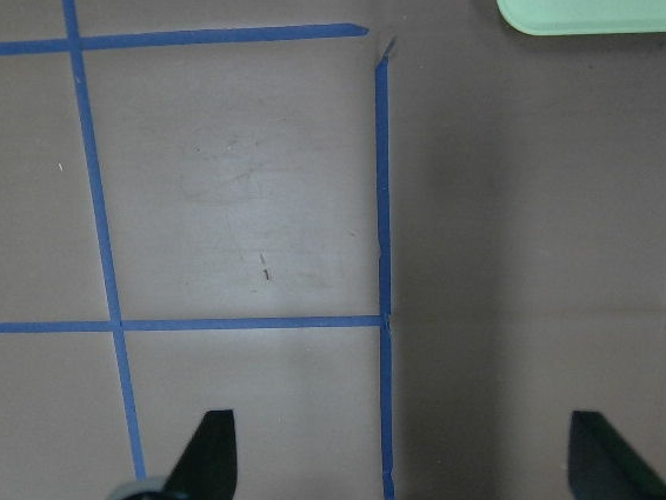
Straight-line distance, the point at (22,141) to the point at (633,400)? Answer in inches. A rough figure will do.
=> about 23 inches
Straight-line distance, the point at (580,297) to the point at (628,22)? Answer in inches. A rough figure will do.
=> about 9 inches
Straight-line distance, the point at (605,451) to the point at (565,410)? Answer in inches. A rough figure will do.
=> about 17 inches
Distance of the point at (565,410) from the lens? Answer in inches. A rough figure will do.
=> about 19 inches
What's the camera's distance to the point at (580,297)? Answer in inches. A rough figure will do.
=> about 18 inches
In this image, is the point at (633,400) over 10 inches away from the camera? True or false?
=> true
